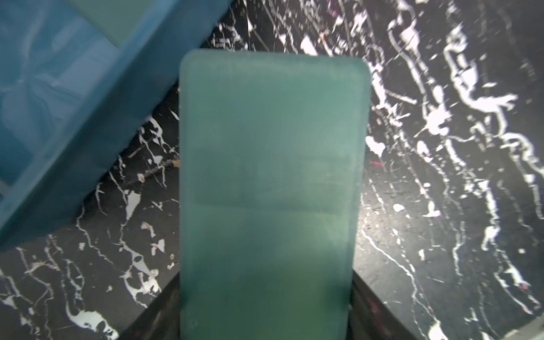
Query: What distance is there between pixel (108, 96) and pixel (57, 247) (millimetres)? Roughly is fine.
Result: 153
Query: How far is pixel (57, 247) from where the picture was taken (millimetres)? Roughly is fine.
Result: 165
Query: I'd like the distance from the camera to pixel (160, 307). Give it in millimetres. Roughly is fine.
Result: 64
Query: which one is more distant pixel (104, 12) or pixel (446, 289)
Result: pixel (446, 289)
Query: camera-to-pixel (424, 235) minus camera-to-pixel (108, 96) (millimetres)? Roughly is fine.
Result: 63
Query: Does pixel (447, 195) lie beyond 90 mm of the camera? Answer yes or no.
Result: Yes.
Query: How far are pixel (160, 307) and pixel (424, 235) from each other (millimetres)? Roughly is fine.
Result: 202
